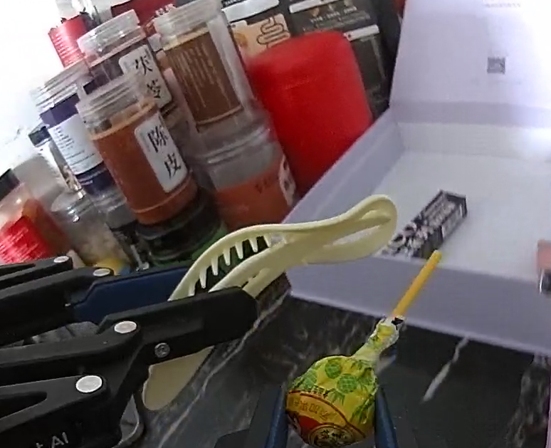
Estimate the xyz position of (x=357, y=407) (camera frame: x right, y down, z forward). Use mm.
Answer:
(21, 47, 104)

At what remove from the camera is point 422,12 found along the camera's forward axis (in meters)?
0.429

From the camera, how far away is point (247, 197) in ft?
1.226

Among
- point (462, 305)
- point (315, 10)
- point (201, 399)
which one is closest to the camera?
point (462, 305)

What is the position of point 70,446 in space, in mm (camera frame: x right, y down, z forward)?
(-51, 51, 88)

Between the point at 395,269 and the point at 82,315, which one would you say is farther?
the point at 395,269

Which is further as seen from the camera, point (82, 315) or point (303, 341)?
point (303, 341)

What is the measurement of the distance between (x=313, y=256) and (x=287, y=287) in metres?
0.204

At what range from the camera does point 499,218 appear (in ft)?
1.063

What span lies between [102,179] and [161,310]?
285 millimetres

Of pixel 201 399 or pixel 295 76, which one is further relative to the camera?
pixel 295 76

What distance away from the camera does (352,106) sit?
1.284 feet

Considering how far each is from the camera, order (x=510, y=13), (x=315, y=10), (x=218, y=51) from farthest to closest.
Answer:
(x=315, y=10)
(x=510, y=13)
(x=218, y=51)

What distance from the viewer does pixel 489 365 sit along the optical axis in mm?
228

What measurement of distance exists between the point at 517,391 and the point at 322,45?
0.315 meters

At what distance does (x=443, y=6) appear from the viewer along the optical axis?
0.413m

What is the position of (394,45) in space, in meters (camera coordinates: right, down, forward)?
(0.126, -0.204, 0.450)

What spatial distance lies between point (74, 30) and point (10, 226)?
0.203m

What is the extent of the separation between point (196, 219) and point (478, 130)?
0.276m

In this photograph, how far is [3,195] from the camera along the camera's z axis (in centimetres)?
36.9

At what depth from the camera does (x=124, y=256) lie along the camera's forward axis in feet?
1.430

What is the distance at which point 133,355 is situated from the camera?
0.115 m

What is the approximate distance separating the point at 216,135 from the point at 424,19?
0.264m
